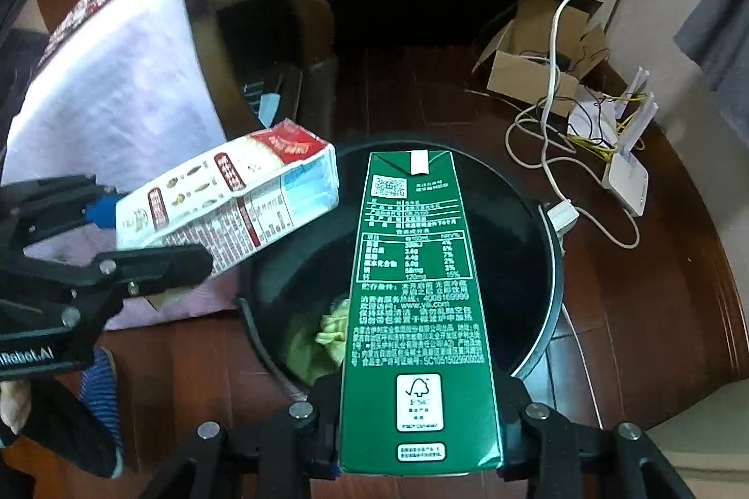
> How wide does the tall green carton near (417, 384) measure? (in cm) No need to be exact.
4 cm
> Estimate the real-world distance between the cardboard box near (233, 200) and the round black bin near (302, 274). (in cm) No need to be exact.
19 cm
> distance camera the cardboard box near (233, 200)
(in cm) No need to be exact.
11 cm
